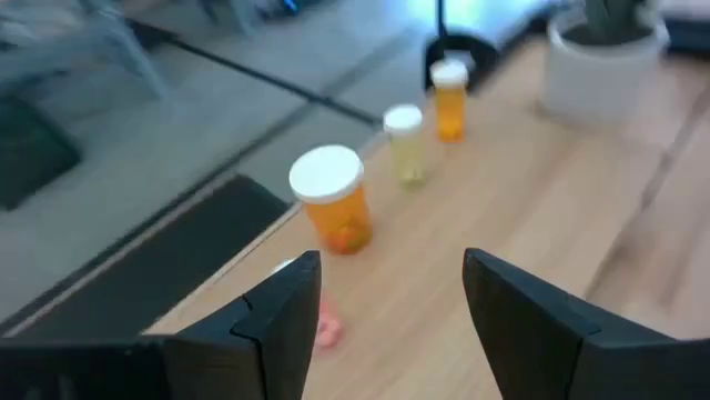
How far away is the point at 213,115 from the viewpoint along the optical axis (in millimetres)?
2187

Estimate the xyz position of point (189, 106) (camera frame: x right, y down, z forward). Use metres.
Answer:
(-1.105, -0.633, 2.328)

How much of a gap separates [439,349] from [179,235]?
151.7 centimetres

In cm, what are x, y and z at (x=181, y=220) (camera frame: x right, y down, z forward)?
(-76.8, 7.4, 155.1)

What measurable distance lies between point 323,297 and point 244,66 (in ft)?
8.790

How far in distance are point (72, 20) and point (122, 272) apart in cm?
174.8

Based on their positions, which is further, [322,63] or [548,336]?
[322,63]

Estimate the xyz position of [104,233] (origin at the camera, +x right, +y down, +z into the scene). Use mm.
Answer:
(-1196, 143, 1676)

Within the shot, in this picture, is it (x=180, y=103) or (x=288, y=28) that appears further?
(x=288, y=28)

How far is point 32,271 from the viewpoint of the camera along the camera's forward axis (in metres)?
1.614

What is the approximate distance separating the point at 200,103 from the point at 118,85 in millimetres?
973

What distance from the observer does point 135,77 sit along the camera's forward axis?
2766 millimetres

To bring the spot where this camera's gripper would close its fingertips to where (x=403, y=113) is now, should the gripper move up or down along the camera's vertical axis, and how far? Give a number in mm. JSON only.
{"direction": "up", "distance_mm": 81}

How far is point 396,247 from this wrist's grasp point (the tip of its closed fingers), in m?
0.143

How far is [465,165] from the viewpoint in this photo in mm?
292

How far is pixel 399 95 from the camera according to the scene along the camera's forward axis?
1.962m

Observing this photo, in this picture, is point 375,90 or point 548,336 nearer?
point 548,336

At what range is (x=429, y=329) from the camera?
209 mm

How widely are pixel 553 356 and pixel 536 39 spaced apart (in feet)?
1.758

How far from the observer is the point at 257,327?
0.201 feet

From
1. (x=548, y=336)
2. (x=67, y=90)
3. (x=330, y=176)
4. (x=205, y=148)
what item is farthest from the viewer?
(x=67, y=90)

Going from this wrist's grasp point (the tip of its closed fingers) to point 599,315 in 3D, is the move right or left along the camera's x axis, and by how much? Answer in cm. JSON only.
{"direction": "right", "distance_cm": 3.3}

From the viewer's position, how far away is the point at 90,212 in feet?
5.931

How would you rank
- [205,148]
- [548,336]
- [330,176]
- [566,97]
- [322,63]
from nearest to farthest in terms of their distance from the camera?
[548,336], [330,176], [566,97], [205,148], [322,63]

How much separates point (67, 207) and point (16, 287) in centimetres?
47.3

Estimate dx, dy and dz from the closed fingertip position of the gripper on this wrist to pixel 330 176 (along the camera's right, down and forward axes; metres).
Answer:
(-0.027, -0.035, 0.105)

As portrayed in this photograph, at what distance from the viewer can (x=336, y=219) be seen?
22.6cm
